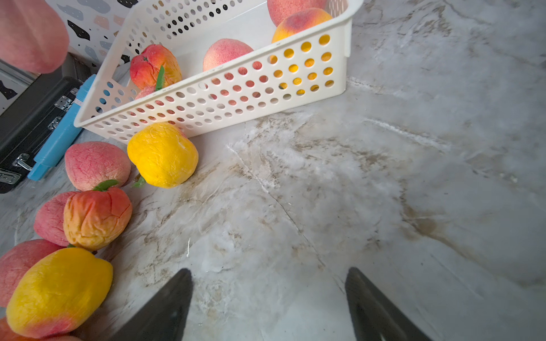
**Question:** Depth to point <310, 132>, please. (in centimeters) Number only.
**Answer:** 20.5

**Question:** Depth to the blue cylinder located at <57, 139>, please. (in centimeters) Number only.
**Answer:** 38.7

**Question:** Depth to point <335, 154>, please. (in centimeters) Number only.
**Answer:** 18.5

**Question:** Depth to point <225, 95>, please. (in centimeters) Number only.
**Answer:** 20.2

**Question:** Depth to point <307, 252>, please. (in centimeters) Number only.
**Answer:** 16.2

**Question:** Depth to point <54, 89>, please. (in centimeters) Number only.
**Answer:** 39.5

